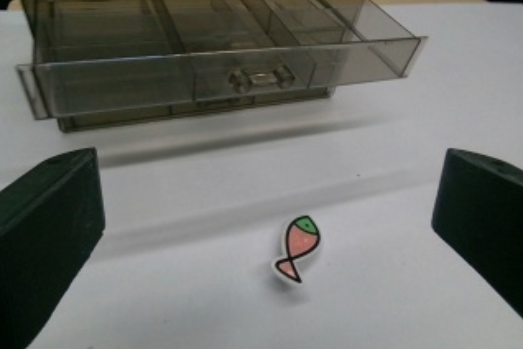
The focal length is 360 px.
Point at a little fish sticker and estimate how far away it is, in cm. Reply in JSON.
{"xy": [301, 234], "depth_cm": 21.8}
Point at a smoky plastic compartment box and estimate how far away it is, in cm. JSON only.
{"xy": [171, 40], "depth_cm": 23.6}
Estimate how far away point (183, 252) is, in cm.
20.6
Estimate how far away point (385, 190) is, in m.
0.259
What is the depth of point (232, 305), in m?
0.187
